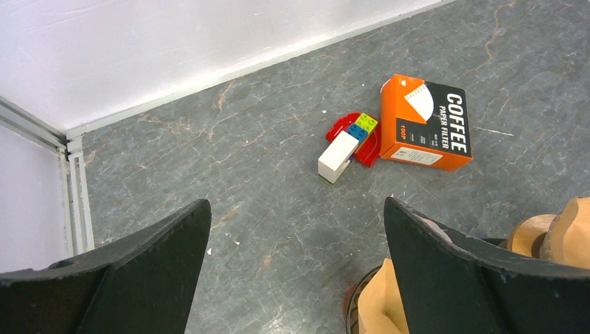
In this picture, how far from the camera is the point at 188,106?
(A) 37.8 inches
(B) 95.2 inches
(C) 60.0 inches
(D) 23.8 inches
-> (D) 23.8 inches
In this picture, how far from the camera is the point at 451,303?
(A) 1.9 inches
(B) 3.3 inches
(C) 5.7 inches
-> (B) 3.3 inches
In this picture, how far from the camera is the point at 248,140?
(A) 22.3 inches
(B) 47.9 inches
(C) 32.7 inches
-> (A) 22.3 inches
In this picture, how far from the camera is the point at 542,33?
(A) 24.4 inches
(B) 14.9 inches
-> (A) 24.4 inches
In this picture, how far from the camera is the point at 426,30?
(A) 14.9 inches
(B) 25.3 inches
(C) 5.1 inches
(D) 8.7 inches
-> (B) 25.3 inches
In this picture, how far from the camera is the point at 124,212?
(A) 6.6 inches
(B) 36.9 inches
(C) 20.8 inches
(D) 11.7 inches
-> (C) 20.8 inches
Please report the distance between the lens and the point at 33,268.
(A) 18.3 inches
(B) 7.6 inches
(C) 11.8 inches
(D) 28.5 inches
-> (A) 18.3 inches
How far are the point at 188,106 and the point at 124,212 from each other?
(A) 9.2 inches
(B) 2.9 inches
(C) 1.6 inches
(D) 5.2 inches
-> (A) 9.2 inches
